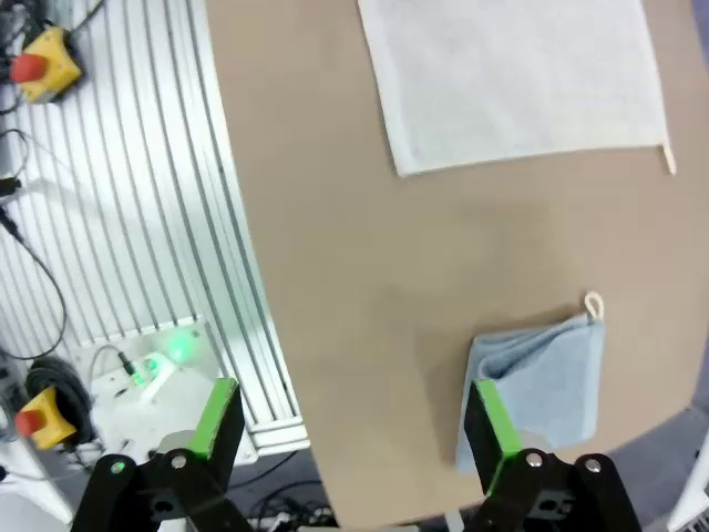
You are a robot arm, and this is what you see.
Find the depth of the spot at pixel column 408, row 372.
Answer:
394 mm.
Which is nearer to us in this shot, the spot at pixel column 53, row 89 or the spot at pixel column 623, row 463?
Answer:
The spot at pixel column 53, row 89.
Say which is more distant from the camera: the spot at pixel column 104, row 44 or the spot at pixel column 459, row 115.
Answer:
The spot at pixel column 104, row 44.
